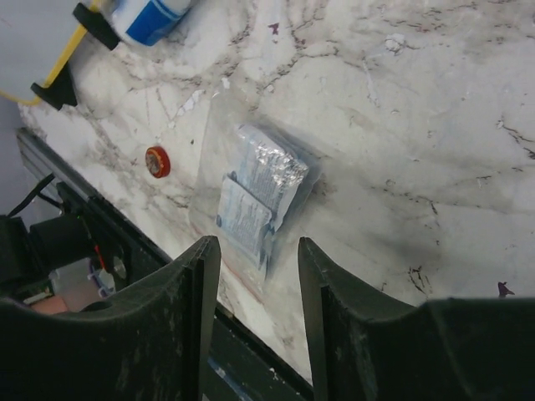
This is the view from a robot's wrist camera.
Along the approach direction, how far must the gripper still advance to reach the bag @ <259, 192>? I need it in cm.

That'd be 4.2 cm.

